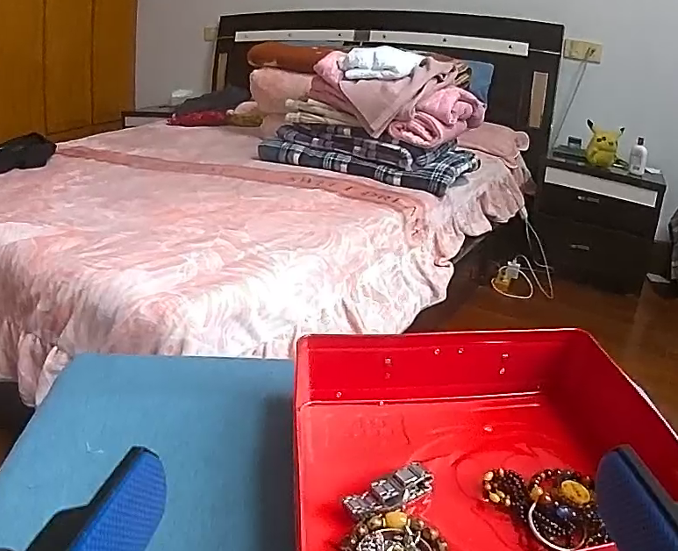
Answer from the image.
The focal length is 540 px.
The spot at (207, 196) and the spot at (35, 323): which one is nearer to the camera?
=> The spot at (35, 323).
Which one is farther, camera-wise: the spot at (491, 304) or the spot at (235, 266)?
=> The spot at (491, 304).
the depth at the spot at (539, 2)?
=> Roughly 2.08 m.
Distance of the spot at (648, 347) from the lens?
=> Roughly 1.56 m.
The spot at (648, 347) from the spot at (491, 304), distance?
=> Roughly 0.57 m.
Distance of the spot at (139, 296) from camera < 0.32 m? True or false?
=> False.
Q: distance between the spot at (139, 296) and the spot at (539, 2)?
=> Roughly 2.19 m.
